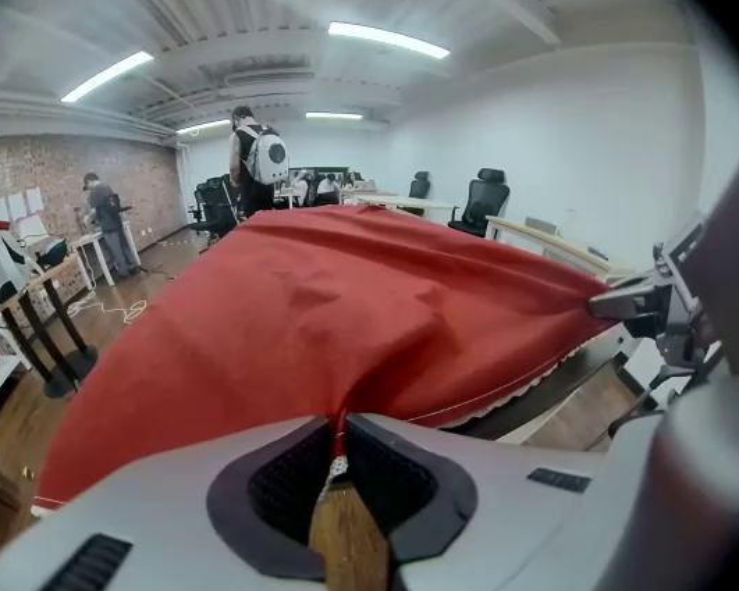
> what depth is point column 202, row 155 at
382.4 cm
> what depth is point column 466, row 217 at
259.1 cm
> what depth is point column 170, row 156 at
338.0 cm
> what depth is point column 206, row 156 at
388.2 cm
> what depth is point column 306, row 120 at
424.9 cm
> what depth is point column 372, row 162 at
540.6 cm
